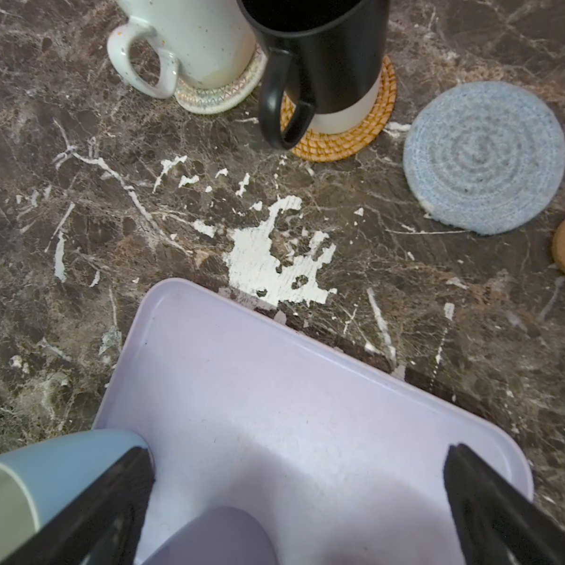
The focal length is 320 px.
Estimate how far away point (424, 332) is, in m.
0.23
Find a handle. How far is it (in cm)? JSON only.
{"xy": [136, 30], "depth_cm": 21.5}
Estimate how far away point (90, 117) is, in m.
0.33
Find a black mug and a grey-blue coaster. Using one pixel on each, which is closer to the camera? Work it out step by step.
Black mug: at (321, 40), depth ≈ 16.5 cm
Grey-blue coaster: at (485, 144), depth ≈ 22.9 cm
Comparison: 16.5 < 22.9
Closer: black mug
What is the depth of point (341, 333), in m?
0.24
